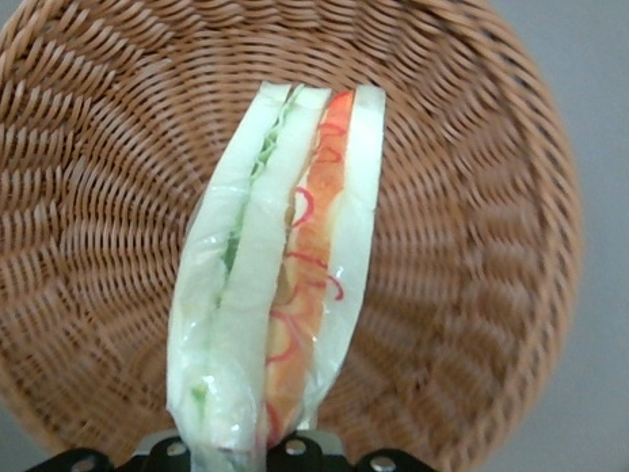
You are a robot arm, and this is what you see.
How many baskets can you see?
There is one basket.
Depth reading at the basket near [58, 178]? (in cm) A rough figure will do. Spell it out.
Twenty-eight centimetres.
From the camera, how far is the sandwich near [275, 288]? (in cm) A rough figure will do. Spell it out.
Fourteen centimetres.
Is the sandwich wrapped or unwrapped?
Wrapped in clear plastic.
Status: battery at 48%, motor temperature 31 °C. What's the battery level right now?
The battery is at 48%.
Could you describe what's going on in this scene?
A sandwich in clear plastic wrapping is seen over a round, brown woven basket. Black gripper parts with metal screws show at the bottom edge, and the surface around the basket is plain grey.
